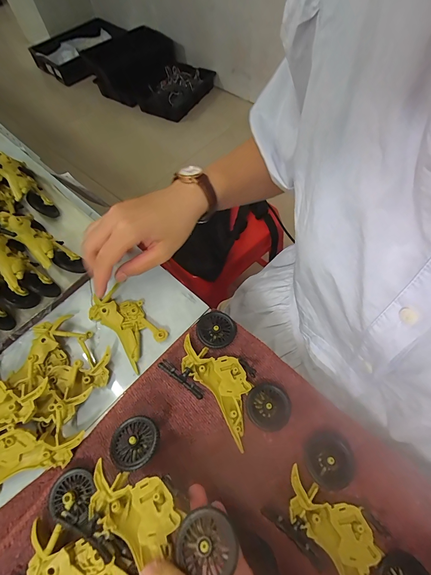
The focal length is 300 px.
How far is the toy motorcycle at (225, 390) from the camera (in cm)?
26.9
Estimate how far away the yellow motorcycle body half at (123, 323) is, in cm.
30.7
